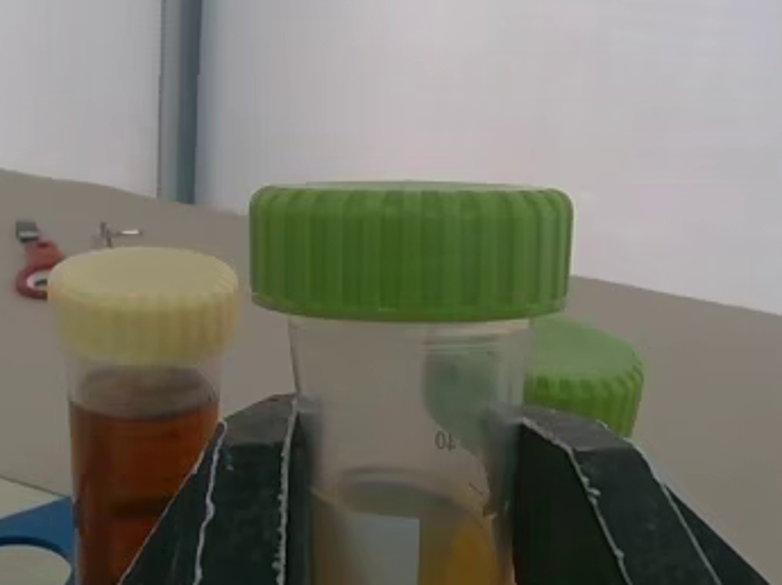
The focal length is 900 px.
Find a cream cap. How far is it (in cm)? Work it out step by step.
Location: (139, 304)
Opposite edges: (51, 306), (236, 306)
Apparent size = 236 − 51 = 185 px
Real size ≈ 3.2 cm
Distance = focal length × real size ÷ apparent size = 900 × 3.2 ÷ 185 = 15.6 cm
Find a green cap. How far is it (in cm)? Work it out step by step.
Location: (370, 250)
Opposite edges: (252, 251), (567, 251)
Apparent size = 567 − 252 = 315 px
Real size ≈ 3.0 cm
Distance = focal length × real size ÷ apparent size = 900 × 3.0 ÷ 315 = 8.6 cm
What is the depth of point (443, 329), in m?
0.08
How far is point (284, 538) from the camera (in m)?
0.07
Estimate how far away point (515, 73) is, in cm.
84.6
